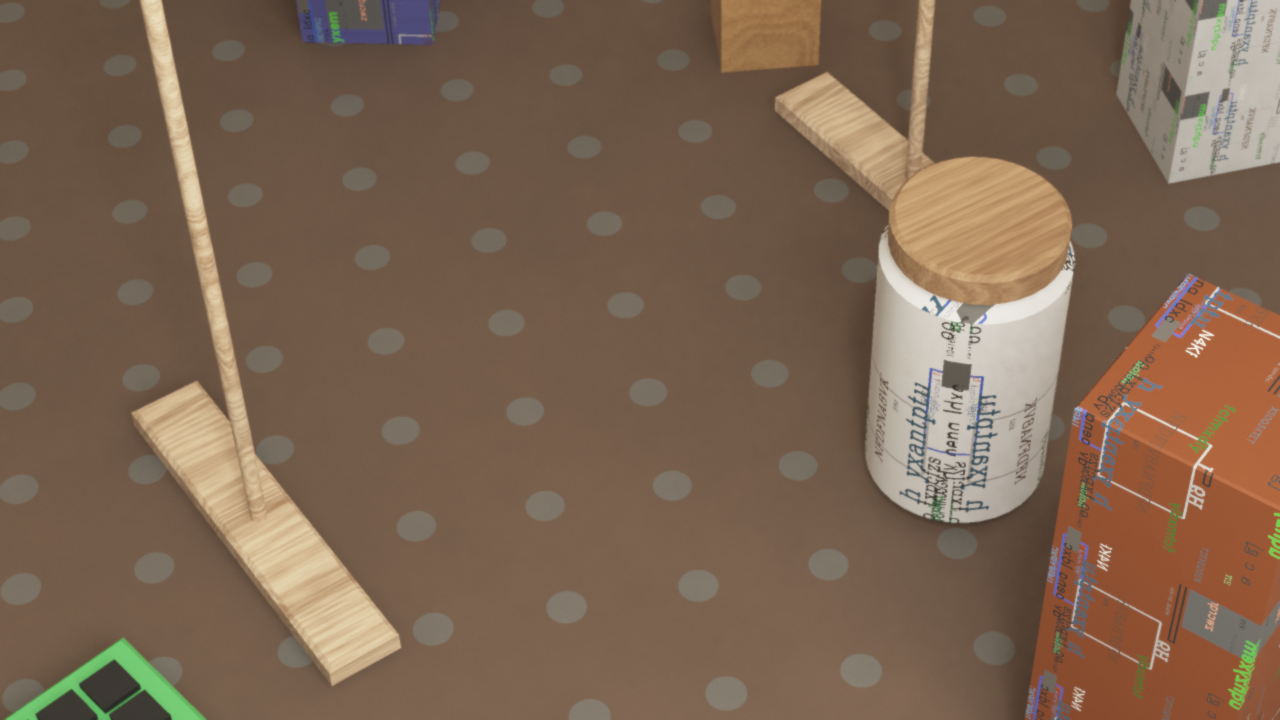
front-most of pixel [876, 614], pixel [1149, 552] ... pixel [1149, 552]
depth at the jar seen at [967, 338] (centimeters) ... 88.5
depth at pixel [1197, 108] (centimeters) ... 106.7
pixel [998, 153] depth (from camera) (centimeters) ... 111.4
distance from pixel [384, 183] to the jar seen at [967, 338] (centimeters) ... 33.0
